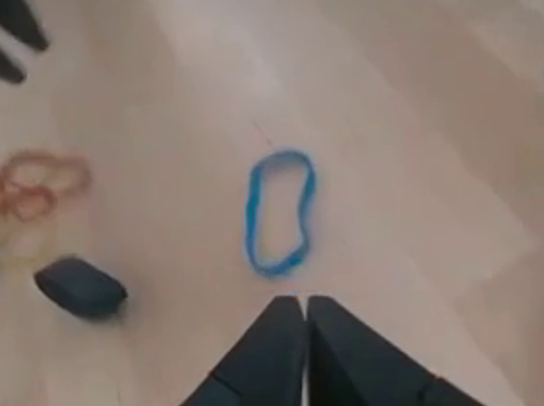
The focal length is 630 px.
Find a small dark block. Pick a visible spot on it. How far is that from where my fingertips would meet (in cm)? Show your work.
Where the fingertips would meet: pixel (302, 341), depth ≈ 10.9 cm
Small dark block: pixel (86, 292), depth ≈ 31.6 cm
Ahead = object depth - fingertip depth = 31.6 - 10.9 = 20.7 cm
Right of the fingertips ≈ -8.8 cm
Down from the fingertips ≈ 1.1 cm
Straight-line distance = √(ahead² + right² + down²) = √(20.7² + (-8.8)² + 1.1²) = 22.5 cm
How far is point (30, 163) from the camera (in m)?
0.416
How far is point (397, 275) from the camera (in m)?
0.280
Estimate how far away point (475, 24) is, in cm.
34.2
